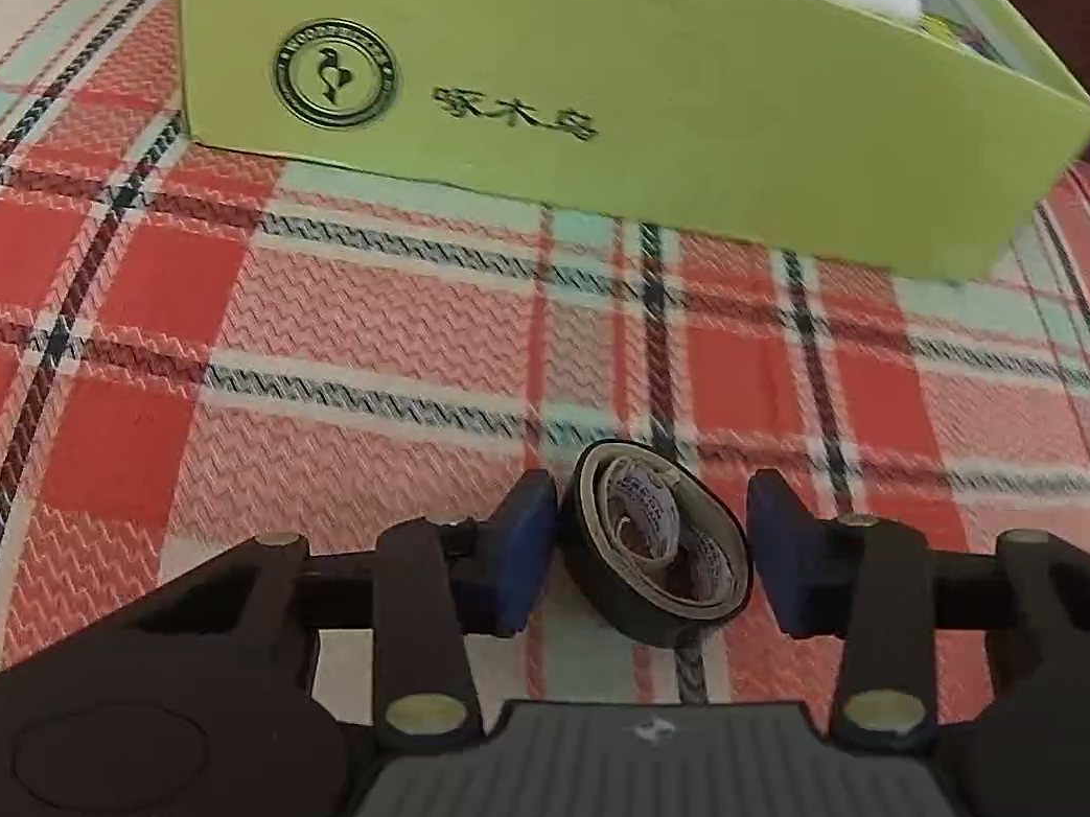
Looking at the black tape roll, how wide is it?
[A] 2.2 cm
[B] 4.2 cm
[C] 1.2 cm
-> B
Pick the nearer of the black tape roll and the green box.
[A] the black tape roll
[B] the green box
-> A
